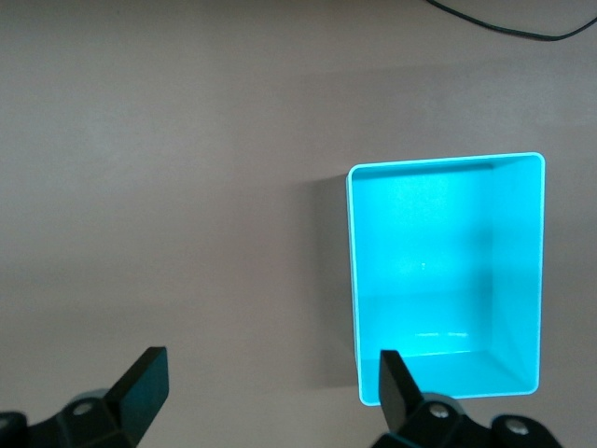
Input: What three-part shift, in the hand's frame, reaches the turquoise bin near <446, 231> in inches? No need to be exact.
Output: Travel 9in right, 0in up and 15in forward.
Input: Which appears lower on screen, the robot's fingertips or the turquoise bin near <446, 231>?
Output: The robot's fingertips are lower in the picture.
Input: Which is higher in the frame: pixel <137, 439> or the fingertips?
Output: In the frame, the fingertips appear higher than pixel <137, 439>.
